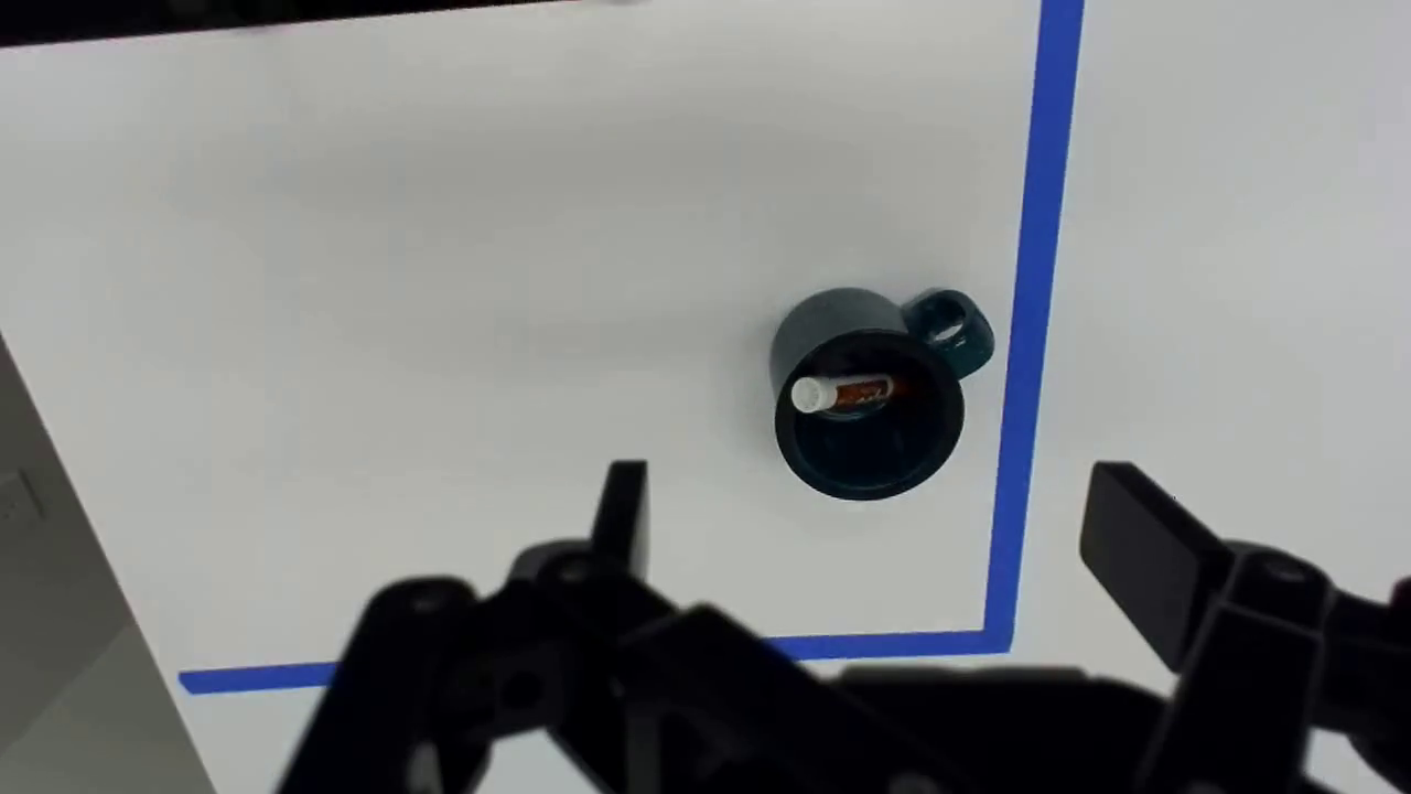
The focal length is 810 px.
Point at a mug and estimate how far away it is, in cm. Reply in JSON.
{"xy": [889, 354], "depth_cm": 46.1}
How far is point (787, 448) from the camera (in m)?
0.455
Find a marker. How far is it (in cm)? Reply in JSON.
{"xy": [860, 389], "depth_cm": 45.0}
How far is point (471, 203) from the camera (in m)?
0.482
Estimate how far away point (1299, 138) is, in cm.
47.3
